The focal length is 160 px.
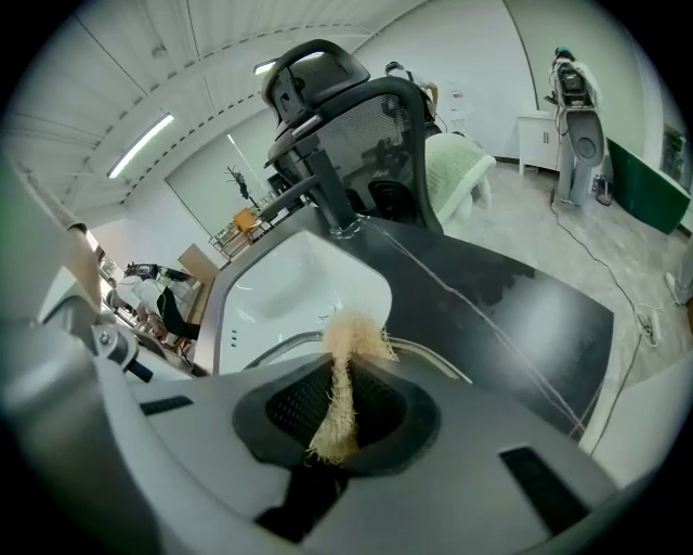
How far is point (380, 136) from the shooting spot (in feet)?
1.143

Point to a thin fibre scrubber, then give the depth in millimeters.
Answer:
(343, 362), 95 millimeters

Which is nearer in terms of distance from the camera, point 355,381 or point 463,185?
point 355,381

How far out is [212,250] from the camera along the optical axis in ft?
10.943

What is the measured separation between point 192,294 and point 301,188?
4416mm

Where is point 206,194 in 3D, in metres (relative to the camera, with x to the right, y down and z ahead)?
(-3.159, -1.822, 2.876)

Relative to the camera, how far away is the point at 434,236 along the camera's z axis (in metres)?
0.200

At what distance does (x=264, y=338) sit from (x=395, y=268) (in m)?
0.343

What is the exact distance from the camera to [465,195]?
51.1cm

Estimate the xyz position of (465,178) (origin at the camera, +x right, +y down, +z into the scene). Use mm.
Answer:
(447, -352, 470)

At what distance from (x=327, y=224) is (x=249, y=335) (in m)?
0.326

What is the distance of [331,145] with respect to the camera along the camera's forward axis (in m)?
0.400

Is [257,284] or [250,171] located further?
[250,171]

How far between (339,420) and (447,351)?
9.6 cm

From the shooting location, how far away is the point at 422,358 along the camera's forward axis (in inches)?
4.31

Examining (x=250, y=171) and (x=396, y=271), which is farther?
(x=250, y=171)

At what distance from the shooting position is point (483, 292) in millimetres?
124

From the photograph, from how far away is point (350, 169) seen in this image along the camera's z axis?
483 mm
